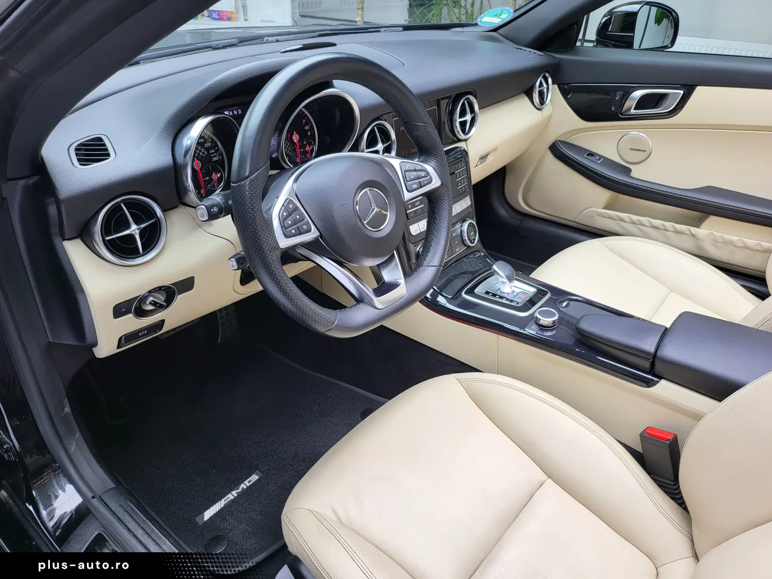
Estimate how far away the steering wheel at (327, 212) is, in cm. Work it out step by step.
Endpoints: (340, 52), (340, 337)
Physical size ≈ 39.4 cm
Apparent size = 337 − 52 = 285 px
Focal length ≈ 540 px
Distance = focal length × physical size / apparent size = 540 × 39.4 / 285 = 74.7 cm
